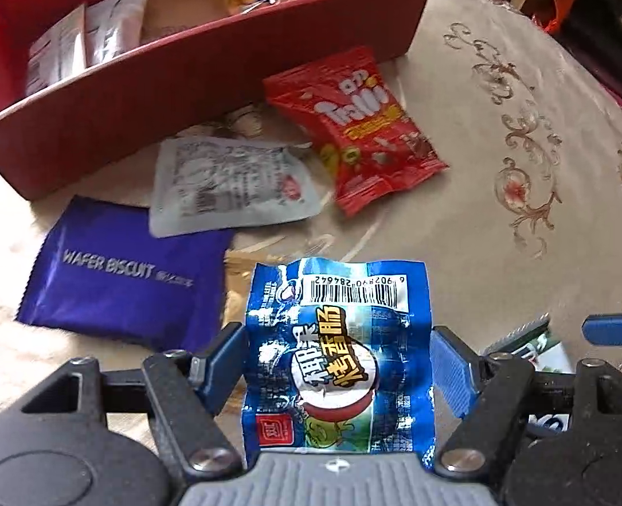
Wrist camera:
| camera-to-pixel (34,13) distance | 9.7in |
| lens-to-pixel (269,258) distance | 8.3in |
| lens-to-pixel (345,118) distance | 9.0in |
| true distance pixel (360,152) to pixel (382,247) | 2.0in |
